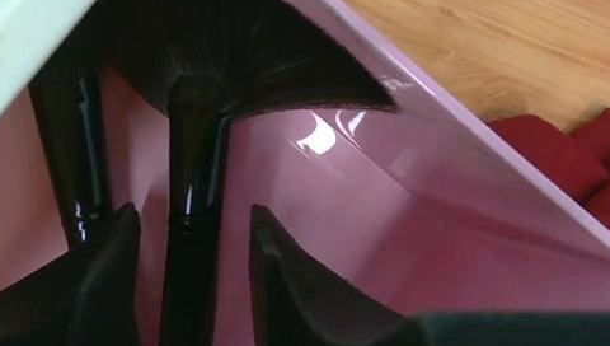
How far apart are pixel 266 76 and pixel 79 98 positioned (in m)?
0.05

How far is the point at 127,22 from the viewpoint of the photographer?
12.6 centimetres

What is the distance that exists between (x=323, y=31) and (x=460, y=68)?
0.26 m

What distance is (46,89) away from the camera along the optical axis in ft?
0.44

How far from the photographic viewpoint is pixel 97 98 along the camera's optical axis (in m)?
0.14

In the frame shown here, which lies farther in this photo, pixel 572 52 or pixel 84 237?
pixel 572 52

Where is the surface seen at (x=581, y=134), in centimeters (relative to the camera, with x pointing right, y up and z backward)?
(17.0, 2.5, -37.1)

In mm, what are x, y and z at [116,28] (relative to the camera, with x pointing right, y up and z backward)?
(-46, 35, -127)

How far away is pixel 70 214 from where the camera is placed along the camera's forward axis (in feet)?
0.47

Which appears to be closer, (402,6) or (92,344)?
(92,344)

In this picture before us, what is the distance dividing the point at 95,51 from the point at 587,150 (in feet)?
1.04

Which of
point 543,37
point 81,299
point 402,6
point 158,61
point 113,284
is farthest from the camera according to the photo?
point 543,37

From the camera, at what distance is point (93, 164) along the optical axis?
0.14 metres

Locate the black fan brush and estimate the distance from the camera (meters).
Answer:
[244, 47], 0.128 meters

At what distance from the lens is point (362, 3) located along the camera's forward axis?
341 mm

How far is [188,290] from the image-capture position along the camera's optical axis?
5.54 inches

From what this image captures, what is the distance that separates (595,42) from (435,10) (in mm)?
110

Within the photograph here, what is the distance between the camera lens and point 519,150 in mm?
354
